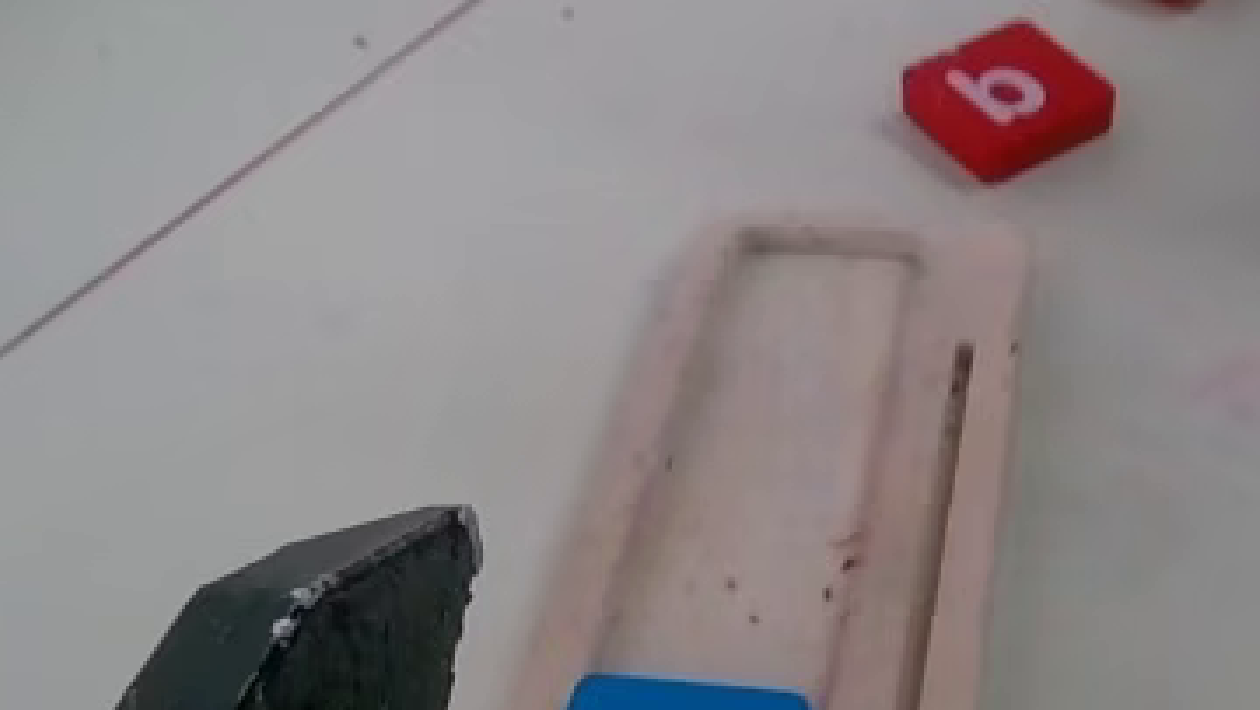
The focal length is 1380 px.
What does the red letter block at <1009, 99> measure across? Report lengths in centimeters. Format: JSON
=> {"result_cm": 3.2}
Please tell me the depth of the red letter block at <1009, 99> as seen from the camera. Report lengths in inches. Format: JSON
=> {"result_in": 9.8}
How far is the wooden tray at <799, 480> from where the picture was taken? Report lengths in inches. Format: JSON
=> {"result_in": 7.8}
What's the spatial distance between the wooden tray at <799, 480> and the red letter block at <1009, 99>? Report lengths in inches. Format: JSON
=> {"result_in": 3.7}
